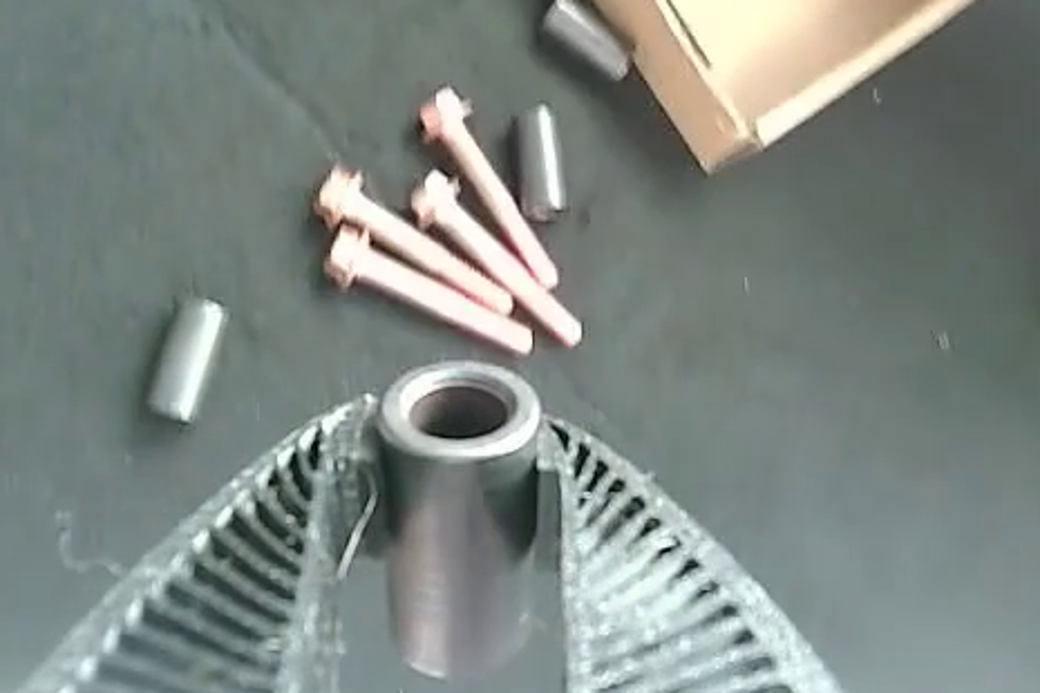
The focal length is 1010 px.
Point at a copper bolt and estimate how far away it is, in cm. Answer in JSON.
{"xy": [352, 262], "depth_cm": 34.7}
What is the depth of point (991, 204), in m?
0.46
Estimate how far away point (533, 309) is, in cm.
37.7
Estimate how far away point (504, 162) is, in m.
0.39
